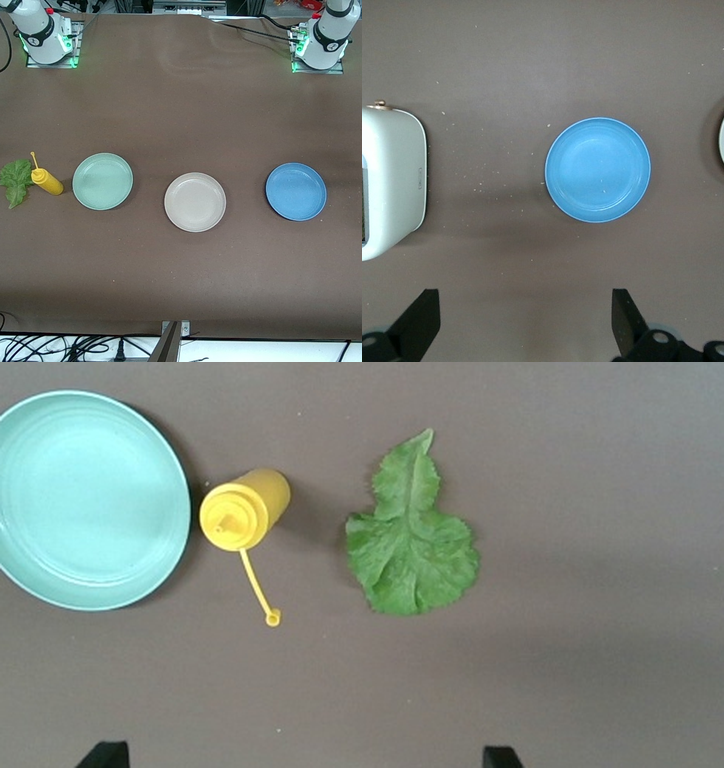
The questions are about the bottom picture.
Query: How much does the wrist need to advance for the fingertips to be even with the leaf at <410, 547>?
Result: I'd say 39 centimetres.
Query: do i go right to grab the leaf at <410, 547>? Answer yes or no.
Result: Yes
